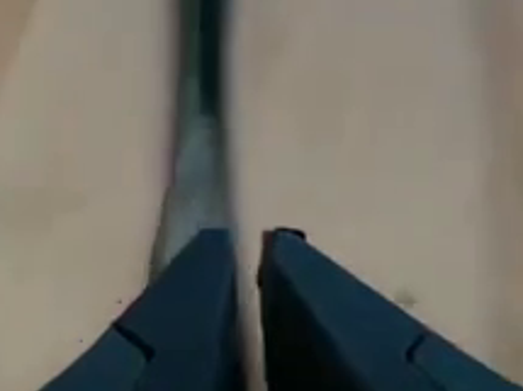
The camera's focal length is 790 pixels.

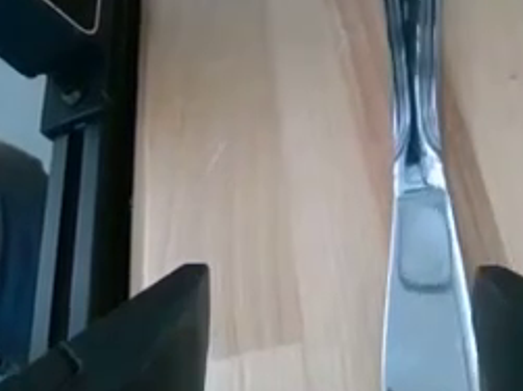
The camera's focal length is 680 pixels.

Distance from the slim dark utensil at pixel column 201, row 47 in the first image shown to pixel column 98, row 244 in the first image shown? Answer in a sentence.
As the crow flies, pixel column 98, row 244 in the first image shown to the slim dark utensil at pixel column 201, row 47 in the first image shown is 1.9 in.
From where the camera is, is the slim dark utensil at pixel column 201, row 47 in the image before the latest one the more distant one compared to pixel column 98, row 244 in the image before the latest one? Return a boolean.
true
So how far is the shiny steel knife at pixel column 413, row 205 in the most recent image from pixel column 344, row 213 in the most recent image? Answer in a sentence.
The actual distance between the shiny steel knife at pixel column 413, row 205 in the most recent image and pixel column 344, row 213 in the most recent image is close to 0.7 in.
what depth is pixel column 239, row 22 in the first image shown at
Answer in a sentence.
The z-distance from the camera to pixel column 239, row 22 in the first image shown is 6.4 in.
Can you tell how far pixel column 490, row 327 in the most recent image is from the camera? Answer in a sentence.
The distance between the lens and pixel column 490, row 327 in the most recent image is 3.9 in.
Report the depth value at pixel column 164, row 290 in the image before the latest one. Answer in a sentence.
The scene depth at pixel column 164, row 290 in the image before the latest one is 3.3 in.
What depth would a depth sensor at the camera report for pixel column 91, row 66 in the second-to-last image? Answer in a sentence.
The depth of pixel column 91, row 66 in the second-to-last image is 6.3 in.
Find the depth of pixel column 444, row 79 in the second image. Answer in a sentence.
The image puts pixel column 444, row 79 in the second image at a depth of 6.4 in.
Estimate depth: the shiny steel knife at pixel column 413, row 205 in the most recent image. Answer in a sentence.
The z-distance from the camera to the shiny steel knife at pixel column 413, row 205 in the most recent image is 5.9 in.
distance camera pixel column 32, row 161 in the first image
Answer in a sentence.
Pixel column 32, row 161 in the first image is at a depth of 5.8 in.
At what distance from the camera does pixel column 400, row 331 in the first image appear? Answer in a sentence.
The camera sees pixel column 400, row 331 in the first image at a depth of 3.1 in.
